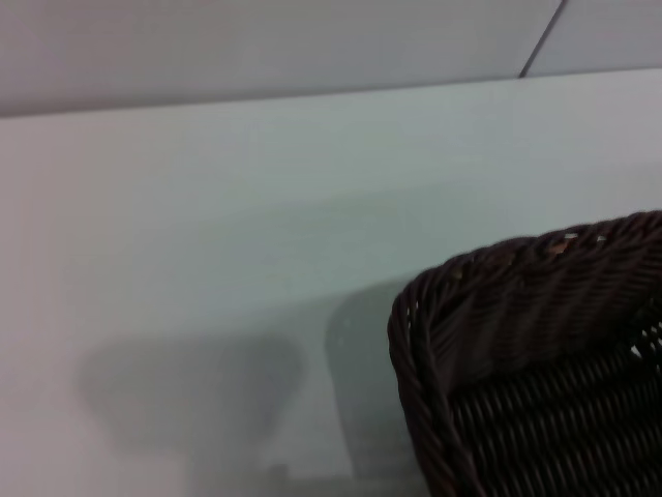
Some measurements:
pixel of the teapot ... teapot not found
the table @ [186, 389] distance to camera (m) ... 0.343
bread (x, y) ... no bread visible
